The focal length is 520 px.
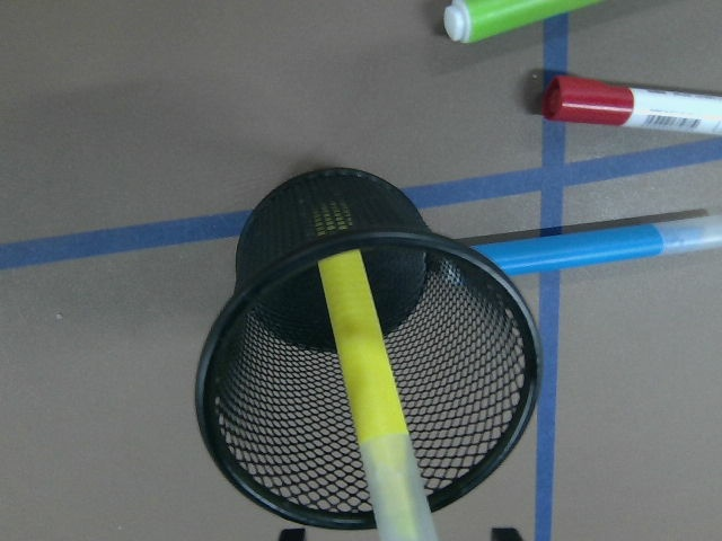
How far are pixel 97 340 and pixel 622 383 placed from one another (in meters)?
0.25

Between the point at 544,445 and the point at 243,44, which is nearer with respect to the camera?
the point at 243,44

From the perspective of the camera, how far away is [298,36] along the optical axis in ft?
0.61

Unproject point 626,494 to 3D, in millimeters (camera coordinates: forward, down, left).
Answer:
(302, 128, -154)

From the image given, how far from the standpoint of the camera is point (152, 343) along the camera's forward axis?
22.1cm

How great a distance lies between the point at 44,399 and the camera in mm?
223

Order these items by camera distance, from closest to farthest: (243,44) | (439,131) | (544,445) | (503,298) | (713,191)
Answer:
(503,298) < (243,44) < (439,131) < (713,191) < (544,445)

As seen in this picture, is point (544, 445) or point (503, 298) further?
point (544, 445)

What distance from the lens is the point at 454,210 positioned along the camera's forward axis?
221 mm

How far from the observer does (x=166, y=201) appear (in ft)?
0.66

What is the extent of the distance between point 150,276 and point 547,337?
0.18 meters

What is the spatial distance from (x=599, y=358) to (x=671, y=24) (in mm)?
153

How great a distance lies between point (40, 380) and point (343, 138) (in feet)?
0.53

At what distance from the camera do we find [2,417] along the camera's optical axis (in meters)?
0.22

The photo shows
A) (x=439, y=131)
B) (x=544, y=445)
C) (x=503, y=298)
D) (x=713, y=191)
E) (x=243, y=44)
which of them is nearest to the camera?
(x=503, y=298)

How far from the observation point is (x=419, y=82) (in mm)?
200

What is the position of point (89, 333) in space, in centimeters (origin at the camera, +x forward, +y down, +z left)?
(21.5, 2.5, 11.2)

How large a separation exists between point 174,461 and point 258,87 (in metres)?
0.17

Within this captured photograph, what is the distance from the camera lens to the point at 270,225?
0.18m

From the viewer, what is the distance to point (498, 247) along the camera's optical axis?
22.3cm

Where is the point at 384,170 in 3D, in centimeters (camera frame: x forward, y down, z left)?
(21.0, -4.1, -0.9)
